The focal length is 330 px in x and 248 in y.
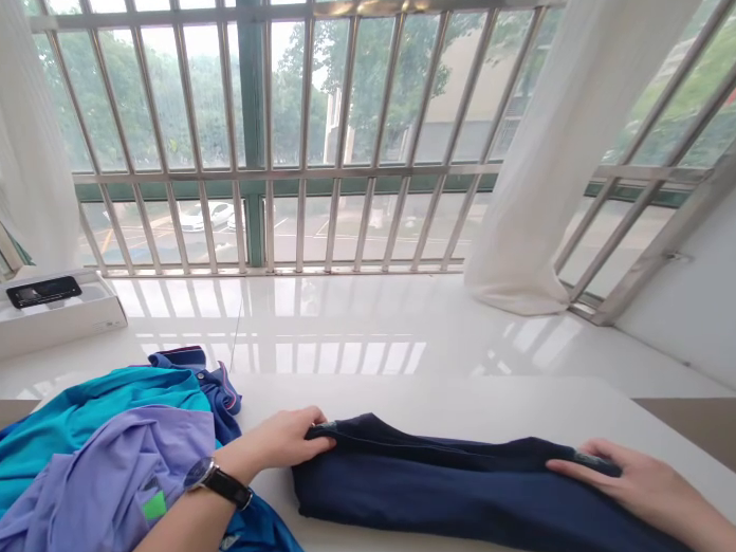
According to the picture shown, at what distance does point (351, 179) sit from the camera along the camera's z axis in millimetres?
1043

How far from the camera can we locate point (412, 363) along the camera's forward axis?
152.7cm

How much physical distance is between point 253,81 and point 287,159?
244 mm

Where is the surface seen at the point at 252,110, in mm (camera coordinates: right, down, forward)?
(-310, -582, 899)

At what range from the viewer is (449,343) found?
1415 millimetres

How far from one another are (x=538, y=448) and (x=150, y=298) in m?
1.228

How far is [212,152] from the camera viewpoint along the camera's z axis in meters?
0.955

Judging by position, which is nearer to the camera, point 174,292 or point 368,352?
point 174,292

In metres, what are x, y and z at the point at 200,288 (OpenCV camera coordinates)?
(-0.612, 0.051, 1.114)

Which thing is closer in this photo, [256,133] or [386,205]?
[256,133]

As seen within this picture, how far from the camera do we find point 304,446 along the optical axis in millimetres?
321

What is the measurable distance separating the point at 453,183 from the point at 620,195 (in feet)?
1.213

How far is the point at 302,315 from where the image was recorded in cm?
128.8

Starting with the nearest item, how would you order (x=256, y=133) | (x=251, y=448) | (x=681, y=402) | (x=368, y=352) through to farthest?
(x=251, y=448), (x=681, y=402), (x=256, y=133), (x=368, y=352)

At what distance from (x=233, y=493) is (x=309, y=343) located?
1.176m

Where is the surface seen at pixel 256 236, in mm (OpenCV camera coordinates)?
(-374, -182, 1095)

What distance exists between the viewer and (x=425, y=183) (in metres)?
1.107

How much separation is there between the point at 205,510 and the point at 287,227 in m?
1.002

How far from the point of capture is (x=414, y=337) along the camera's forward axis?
4.730 ft

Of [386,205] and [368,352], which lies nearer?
[386,205]

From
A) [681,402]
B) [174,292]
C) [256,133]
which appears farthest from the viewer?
[174,292]

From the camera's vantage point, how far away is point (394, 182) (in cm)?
107.6

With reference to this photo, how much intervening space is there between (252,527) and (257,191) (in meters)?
1.016
